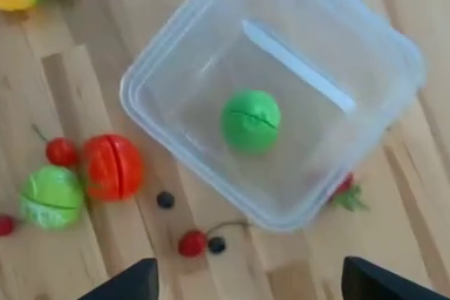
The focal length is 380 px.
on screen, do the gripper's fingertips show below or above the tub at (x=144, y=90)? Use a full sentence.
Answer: In the picture, the gripper's fingertips are below the tub at (x=144, y=90).
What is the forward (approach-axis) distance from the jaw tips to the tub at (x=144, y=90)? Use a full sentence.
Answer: The tub at (x=144, y=90) lies ahead of the gripper tips, along the gripper axis, by 26.2 centimeters.
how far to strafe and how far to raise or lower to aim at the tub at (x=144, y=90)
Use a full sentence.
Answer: In the plane at right angles to the fingers, the tool must move to align with the tub at (x=144, y=90) by 7.8 centimeters to the left and 3.5 centimeters up.
